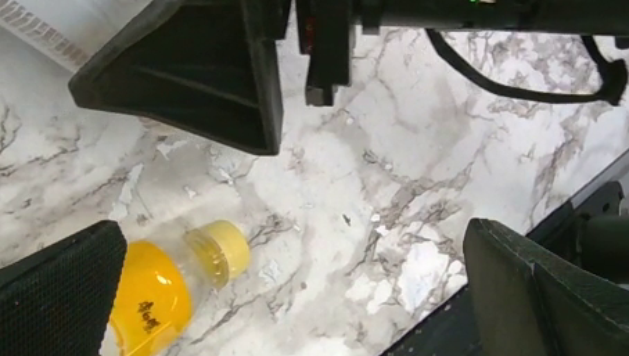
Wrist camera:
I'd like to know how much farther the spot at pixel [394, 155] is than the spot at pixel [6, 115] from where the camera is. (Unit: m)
approximately 0.155 meters
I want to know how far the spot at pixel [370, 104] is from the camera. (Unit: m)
approximately 0.411 meters
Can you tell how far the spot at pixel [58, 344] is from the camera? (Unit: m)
approximately 0.114 meters
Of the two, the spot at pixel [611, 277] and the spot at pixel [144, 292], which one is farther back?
the spot at pixel [611, 277]
